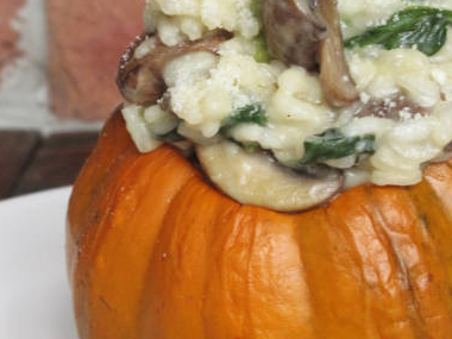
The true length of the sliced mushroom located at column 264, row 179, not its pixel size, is 3.1 centimeters.
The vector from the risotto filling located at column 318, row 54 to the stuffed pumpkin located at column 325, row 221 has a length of 3.8 centimeters.
